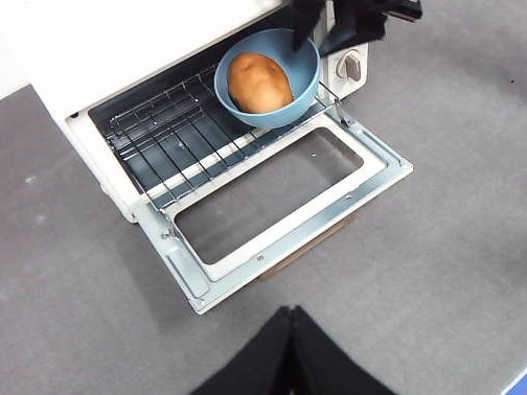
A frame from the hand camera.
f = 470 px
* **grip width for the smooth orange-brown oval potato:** 7 cm
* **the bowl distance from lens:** 56 cm
